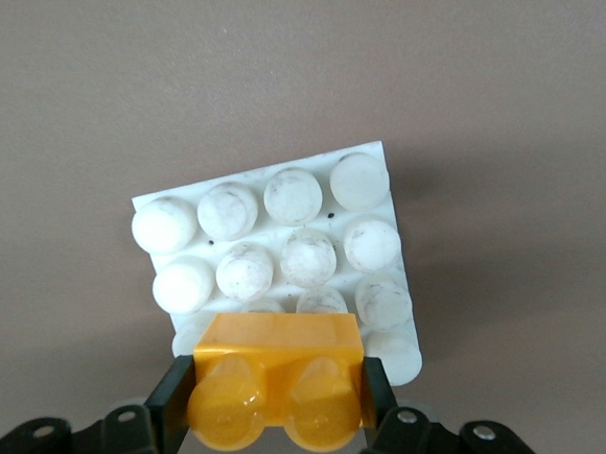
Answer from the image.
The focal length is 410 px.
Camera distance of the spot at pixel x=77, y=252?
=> 21.8 cm
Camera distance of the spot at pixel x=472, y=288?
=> 22.6 cm
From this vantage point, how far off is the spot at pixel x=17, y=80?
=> 19.7 cm
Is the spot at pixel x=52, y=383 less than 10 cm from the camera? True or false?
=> False
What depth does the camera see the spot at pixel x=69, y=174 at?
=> 20.8 cm
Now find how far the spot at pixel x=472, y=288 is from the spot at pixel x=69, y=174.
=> 22.5 cm
